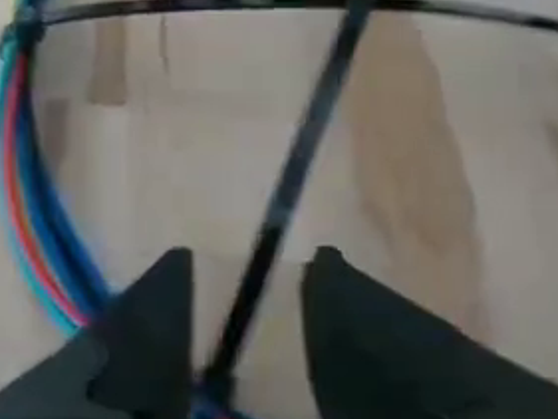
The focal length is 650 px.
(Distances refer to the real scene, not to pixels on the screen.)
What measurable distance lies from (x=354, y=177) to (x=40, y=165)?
0.079 metres

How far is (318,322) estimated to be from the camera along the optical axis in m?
0.096

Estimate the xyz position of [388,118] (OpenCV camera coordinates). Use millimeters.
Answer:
(29, -25, 182)

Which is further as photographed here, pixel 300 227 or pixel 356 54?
pixel 356 54

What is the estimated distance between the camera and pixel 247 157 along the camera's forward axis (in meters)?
0.164

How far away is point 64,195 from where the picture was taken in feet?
0.480

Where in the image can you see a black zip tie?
(346, 34)

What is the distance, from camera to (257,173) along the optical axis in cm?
16.2

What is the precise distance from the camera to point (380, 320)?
0.265ft

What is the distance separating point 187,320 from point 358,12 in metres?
0.140

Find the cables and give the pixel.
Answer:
[30, 183]

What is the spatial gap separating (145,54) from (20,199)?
55 mm

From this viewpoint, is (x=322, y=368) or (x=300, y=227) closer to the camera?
(x=322, y=368)

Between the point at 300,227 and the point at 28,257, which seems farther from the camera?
the point at 300,227

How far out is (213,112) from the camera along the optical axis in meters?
0.168

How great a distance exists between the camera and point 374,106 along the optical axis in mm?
183

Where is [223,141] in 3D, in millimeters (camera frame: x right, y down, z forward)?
(-15, -17, 165)

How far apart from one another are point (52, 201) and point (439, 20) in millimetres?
133

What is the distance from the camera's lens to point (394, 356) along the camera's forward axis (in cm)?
7.3
